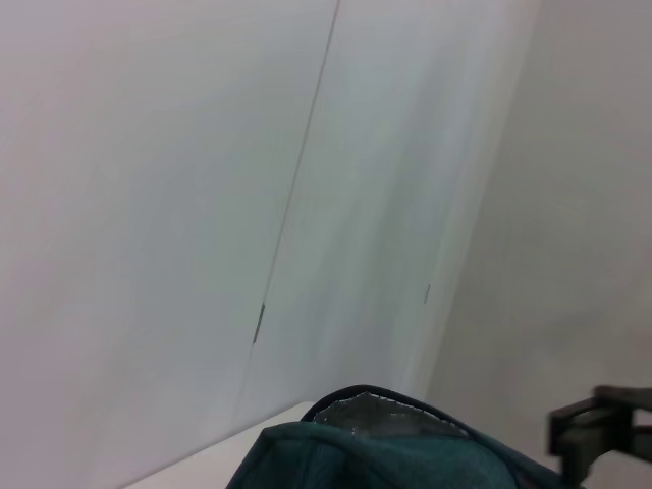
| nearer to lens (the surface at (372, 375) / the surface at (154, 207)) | The surface at (154, 207) |
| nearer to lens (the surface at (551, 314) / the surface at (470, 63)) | The surface at (470, 63) |
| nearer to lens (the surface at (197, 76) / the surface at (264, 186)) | The surface at (197, 76) |
